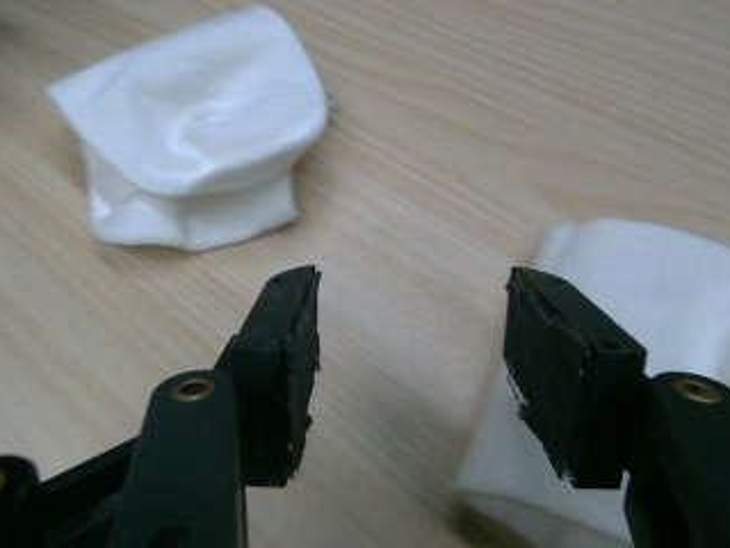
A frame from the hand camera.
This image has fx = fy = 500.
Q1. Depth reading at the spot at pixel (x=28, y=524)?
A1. 2.2 inches

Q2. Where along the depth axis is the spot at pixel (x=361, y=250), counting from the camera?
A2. 6.2 inches

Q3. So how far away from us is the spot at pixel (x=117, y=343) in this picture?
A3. 5.5 inches

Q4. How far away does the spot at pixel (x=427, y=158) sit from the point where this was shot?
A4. 7.0 inches

